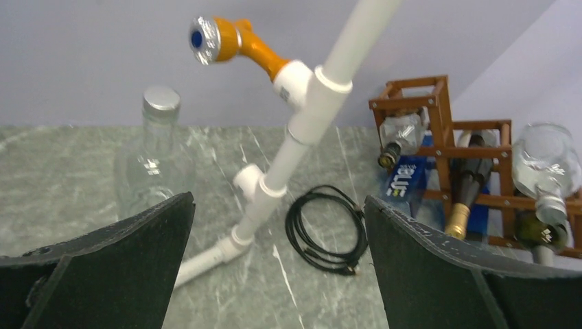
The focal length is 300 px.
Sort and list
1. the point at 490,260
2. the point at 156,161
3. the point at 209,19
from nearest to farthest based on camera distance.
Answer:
the point at 490,260 → the point at 209,19 → the point at 156,161

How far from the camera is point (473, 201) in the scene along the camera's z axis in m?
0.519

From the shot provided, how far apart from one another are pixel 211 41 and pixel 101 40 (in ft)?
0.914

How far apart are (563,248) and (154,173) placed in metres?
0.664

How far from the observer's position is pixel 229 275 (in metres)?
0.436

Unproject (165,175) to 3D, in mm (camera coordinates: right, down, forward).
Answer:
(-144, 10, 340)

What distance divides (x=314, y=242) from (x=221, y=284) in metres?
0.179

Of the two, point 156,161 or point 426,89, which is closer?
point 156,161

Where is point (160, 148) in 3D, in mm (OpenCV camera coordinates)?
(-139, -19, 315)

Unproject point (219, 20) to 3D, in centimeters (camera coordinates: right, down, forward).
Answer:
(-6.0, -12.3, 24.8)

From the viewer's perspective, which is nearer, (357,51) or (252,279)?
(357,51)

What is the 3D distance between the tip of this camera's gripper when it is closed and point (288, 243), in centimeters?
37.4

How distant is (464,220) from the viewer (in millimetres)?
483

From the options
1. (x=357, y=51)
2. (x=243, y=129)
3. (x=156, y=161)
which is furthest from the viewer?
(x=243, y=129)

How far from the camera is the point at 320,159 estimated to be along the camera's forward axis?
2.182 feet

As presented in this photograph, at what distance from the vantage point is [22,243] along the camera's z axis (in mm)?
367

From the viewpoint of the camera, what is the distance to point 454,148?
21.75 inches

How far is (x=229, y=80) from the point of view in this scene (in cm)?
54.5

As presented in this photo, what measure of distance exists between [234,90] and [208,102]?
54mm

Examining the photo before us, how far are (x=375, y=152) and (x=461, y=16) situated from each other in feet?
1.136

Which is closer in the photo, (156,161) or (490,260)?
(490,260)

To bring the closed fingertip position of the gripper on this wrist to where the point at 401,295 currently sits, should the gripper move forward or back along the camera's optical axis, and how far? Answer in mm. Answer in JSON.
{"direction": "back", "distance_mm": 50}

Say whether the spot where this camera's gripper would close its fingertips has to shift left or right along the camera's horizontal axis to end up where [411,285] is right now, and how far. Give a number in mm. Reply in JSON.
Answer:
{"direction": "right", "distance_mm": 44}

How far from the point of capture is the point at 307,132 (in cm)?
26.9

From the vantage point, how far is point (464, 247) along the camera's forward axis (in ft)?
0.271

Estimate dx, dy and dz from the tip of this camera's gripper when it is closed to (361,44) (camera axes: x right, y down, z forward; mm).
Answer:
(57, -105, 61)

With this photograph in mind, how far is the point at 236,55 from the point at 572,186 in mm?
557
